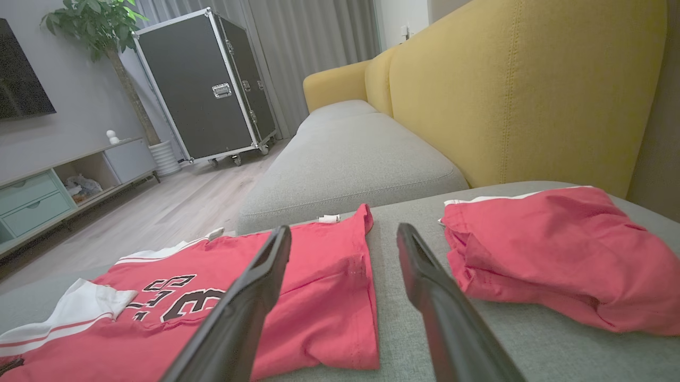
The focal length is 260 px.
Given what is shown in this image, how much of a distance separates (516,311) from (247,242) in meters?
0.319

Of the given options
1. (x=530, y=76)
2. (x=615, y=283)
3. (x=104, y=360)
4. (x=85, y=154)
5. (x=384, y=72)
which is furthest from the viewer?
(x=85, y=154)

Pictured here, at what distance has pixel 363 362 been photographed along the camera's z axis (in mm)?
174

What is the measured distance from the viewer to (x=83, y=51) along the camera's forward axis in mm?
2421

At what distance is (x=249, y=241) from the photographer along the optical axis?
1.216 feet

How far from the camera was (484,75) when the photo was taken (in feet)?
1.612

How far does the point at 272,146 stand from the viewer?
318.0 cm

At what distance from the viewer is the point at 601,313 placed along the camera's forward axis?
161 millimetres

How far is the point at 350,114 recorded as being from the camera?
1.653 m

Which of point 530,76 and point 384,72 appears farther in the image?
point 384,72

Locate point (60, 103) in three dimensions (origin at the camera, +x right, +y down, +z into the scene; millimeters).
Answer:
(-2431, -946, 2140)

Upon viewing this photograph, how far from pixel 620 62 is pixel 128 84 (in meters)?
3.654

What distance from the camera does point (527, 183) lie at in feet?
1.389

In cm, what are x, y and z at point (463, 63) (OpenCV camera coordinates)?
(26.5, -32.0, 55.6)

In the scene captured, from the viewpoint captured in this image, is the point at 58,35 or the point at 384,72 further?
the point at 58,35

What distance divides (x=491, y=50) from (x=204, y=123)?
2555 millimetres

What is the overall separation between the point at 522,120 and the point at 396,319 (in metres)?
0.461

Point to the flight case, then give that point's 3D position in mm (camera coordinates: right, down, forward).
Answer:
[212, 89], at (-1141, -1086, 2299)
